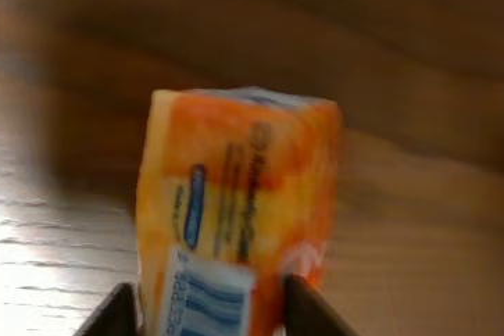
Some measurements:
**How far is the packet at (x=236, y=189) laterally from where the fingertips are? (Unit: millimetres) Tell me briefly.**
Looks like 7 millimeters right.

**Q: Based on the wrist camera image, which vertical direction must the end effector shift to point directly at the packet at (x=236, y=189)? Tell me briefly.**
Up in the wrist-cam view.

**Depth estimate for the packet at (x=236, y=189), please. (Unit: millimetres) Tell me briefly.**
Close to 77 millimeters.

